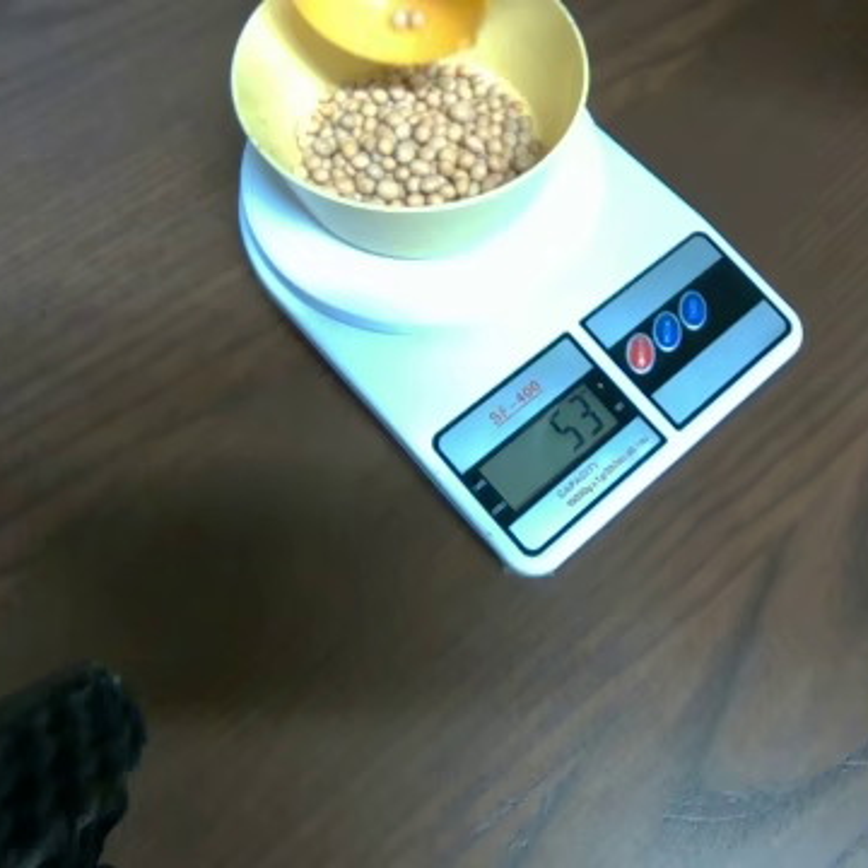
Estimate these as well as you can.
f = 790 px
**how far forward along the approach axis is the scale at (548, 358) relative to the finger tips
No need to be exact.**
about 200 mm

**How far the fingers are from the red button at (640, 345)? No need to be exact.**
about 216 mm

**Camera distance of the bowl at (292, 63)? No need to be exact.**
about 279 mm

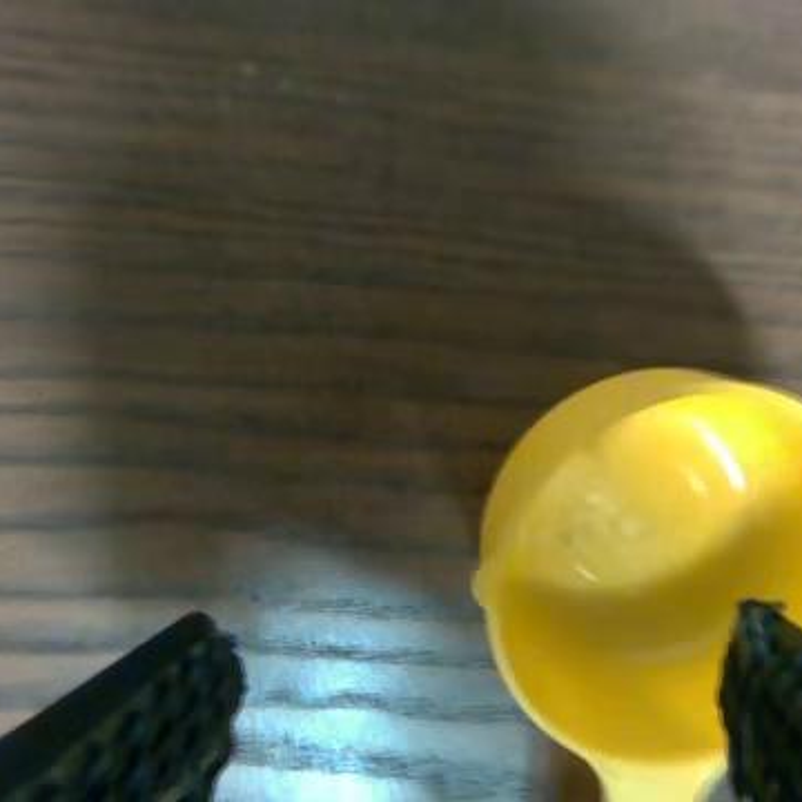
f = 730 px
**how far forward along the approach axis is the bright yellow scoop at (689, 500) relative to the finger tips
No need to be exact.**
about 42 mm

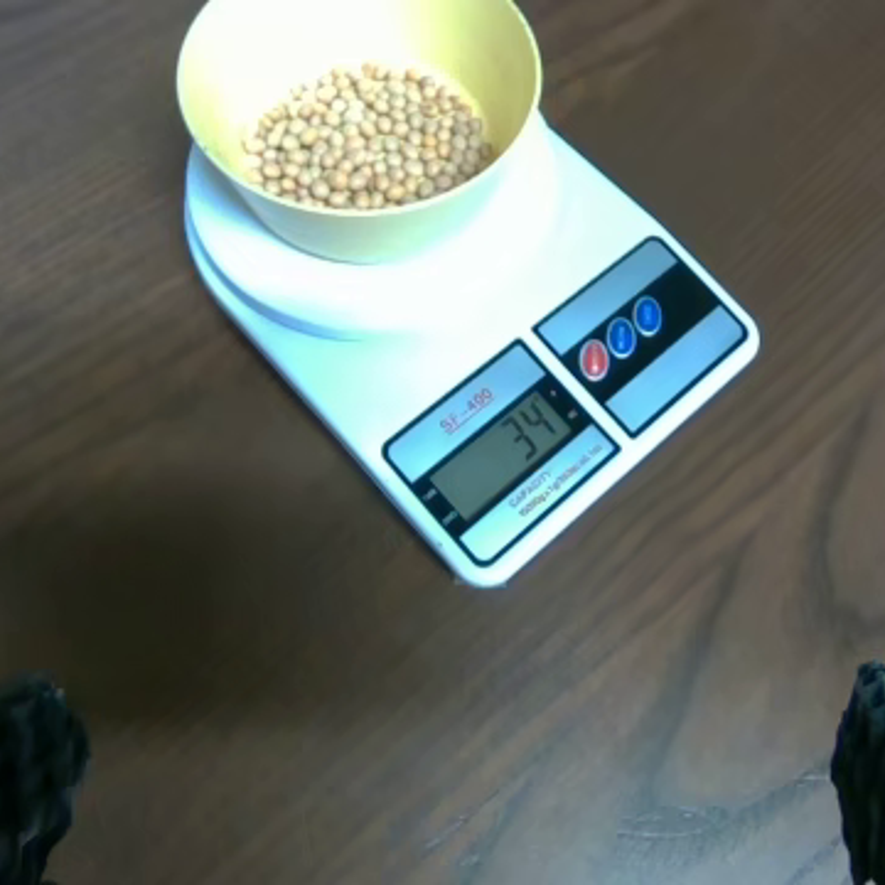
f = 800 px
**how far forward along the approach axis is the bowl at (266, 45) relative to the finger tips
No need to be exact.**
about 248 mm

